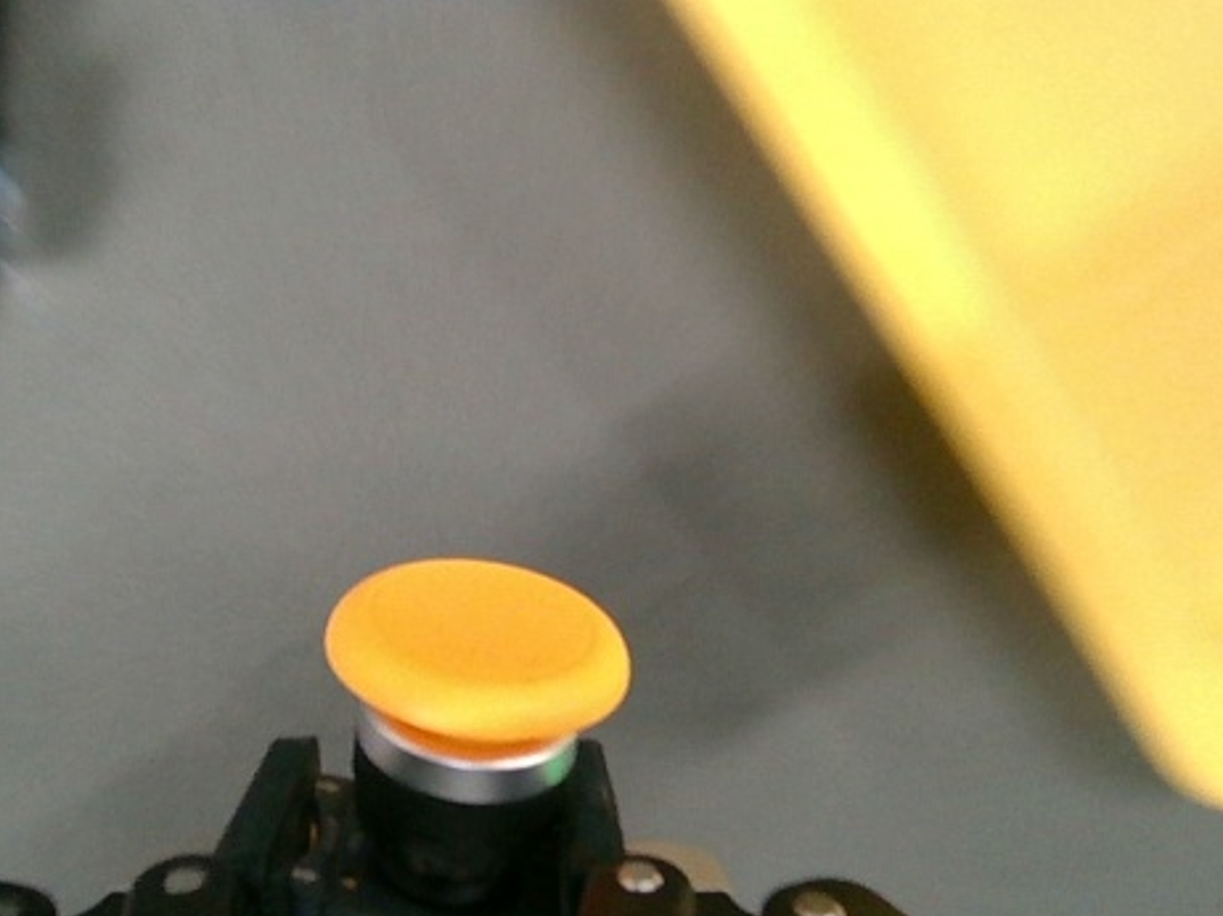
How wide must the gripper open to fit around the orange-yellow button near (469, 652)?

It's about 3.7 cm across.

